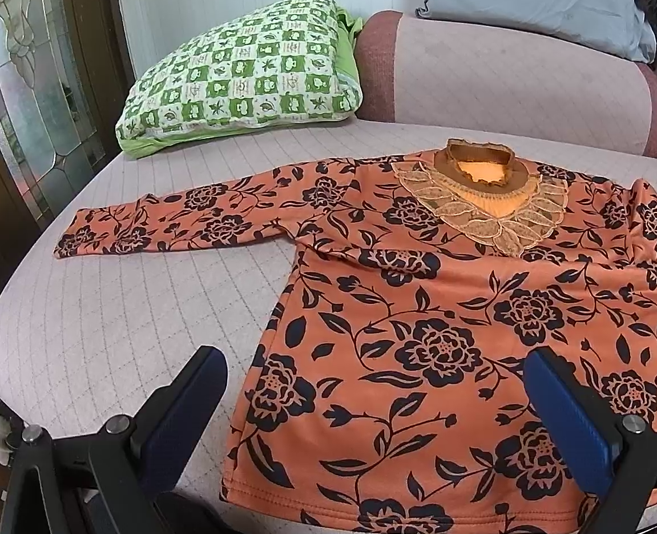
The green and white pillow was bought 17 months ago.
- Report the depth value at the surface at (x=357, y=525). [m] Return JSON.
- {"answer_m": 0.201}
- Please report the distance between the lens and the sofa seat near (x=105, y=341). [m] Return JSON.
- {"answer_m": 0.332}
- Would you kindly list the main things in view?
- Garment, pillows, padded seat, patterned glass panel, gripper jaws
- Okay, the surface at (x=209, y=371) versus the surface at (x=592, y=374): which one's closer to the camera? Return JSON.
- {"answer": "surface at (x=209, y=371)"}
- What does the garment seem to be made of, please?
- Fabric, with a lace-like collar trim
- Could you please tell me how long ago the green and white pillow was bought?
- The green and white pillow was bought 17 months ago.
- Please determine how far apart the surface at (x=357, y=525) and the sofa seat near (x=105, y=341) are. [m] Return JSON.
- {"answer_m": 0.313}
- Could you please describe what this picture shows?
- An orange top with a dark floral pattern is spread out on a light quilted surface, with pillows behind it and two gripper jaws in the foreground.
